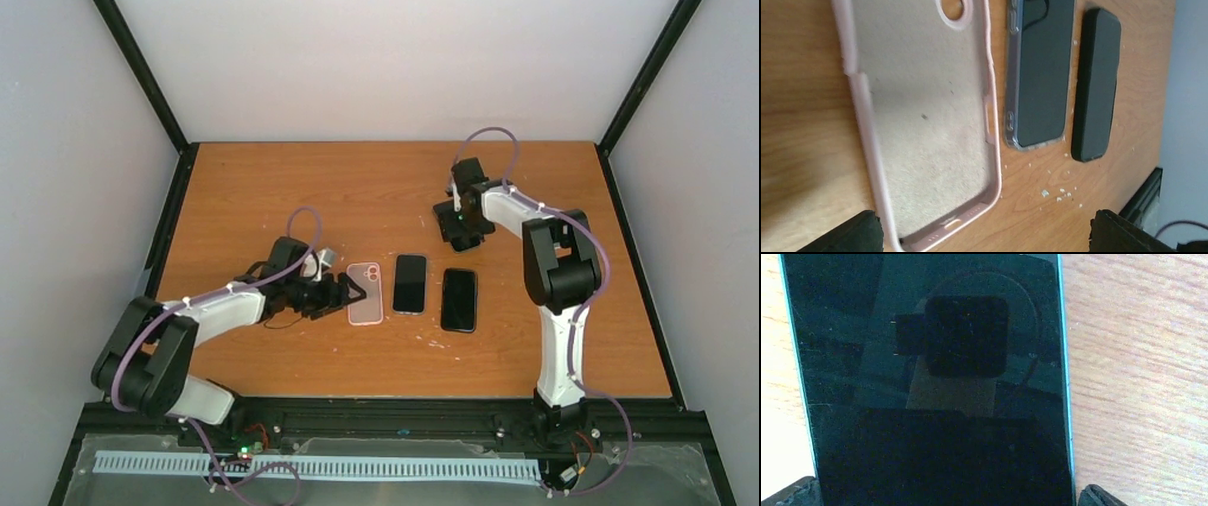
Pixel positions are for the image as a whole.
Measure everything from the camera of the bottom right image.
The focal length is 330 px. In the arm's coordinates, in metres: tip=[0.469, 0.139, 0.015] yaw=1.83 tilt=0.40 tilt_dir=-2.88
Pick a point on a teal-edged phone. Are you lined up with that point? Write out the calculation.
Teal-edged phone: at (939, 392)
Spot straight below the gripper: (951, 493)
Offset right in the picture ≈ -0.003 m
Offset up in the picture ≈ 0.030 m
Picture right, in the arm's axes = (cos(yaw), sin(yaw)) = (cos(1.83), sin(1.83)) = (-0.256, 0.967)
Picture up, in the arm's axes = (-sin(yaw), cos(yaw)) = (-0.967, -0.256)
Move = offset right × picture right + offset up × picture up = -0.003 × (-0.256, 0.967) + 0.030 × (-0.967, -0.256) = (-0.028, -0.011) m
Goal = tip + move = (0.469, 0.139) + (-0.028, -0.011) = (0.441, 0.128) m
Length of the move = √((-0.028)² + (-0.011)²) = 0.030 m
Lined up (within 0.02 m)? 0.030 ≥ 0.02, so no
